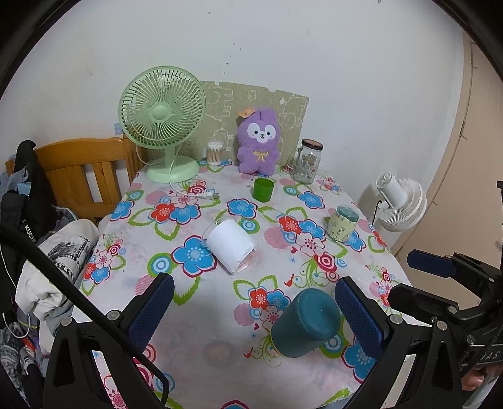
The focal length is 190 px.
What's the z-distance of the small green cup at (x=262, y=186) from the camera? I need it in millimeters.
I'd estimate 480 mm.
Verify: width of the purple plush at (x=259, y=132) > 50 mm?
Yes.
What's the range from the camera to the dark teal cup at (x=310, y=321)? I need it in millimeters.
The dark teal cup at (x=310, y=321) sits about 167 mm away.
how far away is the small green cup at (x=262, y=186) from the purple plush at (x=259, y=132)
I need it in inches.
approx 8.2 in
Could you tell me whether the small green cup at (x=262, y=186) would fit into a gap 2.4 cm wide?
No.
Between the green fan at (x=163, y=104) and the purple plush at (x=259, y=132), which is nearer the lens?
The green fan, I think.
